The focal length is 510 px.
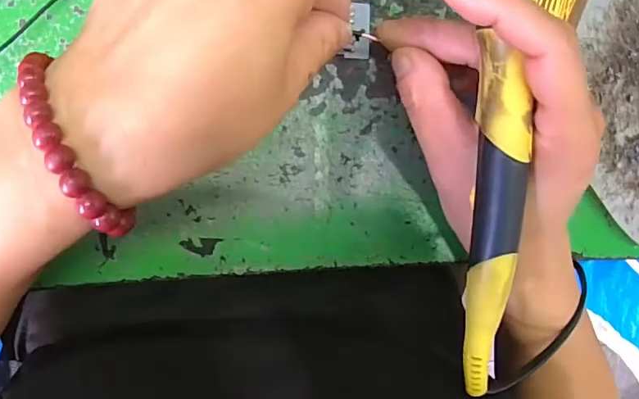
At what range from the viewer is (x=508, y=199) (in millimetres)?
165

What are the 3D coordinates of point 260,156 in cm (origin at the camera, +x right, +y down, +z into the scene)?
(-2.6, -1.9, 22.5)

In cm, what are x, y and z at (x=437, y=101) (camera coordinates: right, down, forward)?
(4.4, -3.7, 18.2)

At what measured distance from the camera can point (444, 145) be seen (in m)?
0.185

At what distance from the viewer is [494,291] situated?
17.0 cm

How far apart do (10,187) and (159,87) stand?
5.0 cm

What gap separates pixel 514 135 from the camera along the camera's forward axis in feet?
0.516

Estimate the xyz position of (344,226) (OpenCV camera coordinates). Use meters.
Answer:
(0.012, 0.013, 0.245)

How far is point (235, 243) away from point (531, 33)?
16.3 cm

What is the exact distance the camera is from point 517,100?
15.5 cm

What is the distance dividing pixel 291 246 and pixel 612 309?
67.0cm

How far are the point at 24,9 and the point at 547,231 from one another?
0.741ft

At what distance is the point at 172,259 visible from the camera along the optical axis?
234 mm

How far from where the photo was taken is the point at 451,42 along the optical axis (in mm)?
177

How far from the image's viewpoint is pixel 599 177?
0.251 m

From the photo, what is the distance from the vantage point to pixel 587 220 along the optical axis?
0.904 ft
